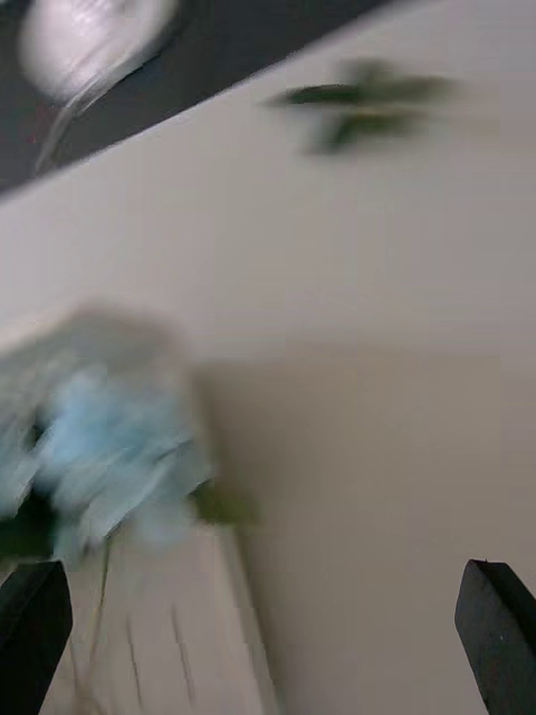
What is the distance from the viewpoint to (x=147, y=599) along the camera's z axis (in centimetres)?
37.6

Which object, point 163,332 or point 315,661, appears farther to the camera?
point 163,332

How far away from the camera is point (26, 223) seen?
500 mm

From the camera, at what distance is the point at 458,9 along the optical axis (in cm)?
39.5

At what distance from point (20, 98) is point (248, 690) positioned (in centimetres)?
184.4

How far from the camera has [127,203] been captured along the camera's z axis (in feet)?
1.52

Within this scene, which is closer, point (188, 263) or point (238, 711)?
point (238, 711)

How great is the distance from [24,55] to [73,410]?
1.79 metres

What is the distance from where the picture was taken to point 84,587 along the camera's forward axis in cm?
39.5

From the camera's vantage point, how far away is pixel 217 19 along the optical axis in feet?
4.30

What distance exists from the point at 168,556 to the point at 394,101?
455mm

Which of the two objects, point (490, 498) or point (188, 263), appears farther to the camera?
point (188, 263)

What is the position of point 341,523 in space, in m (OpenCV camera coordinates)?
(0.061, 0.133, 0.351)

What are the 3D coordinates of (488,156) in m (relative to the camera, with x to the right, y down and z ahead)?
(0.188, -0.170, 0.366)

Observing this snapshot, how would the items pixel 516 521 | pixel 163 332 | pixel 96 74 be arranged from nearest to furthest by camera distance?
pixel 516 521
pixel 163 332
pixel 96 74

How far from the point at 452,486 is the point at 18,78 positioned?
189.4 cm

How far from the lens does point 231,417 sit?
392 mm

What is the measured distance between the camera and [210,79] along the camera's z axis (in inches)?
50.52

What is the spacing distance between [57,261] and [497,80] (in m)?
0.46

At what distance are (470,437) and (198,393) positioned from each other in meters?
0.23

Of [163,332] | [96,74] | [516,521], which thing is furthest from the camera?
[96,74]

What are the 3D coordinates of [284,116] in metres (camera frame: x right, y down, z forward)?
(0.018, -0.237, 0.427)

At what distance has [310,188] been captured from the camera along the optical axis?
16.00 inches
